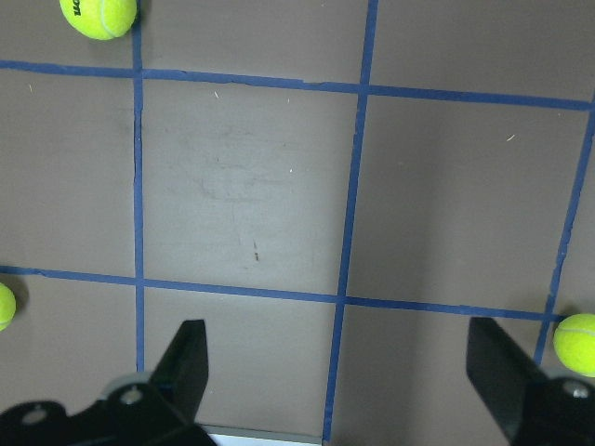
How much farther than the spot at pixel (x=181, y=44) is the spot at pixel (x=123, y=340) from the camera?
A) 0.784m
B) 0.085m
C) 0.179m
D) 0.374m
B) 0.085m
